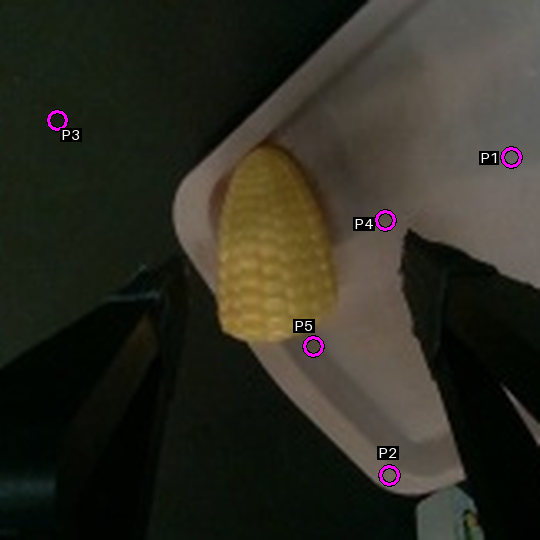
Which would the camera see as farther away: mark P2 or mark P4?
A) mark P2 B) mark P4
A
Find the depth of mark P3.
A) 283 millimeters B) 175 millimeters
B
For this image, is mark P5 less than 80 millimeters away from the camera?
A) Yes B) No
B
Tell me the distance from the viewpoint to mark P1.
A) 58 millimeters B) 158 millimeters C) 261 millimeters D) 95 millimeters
B
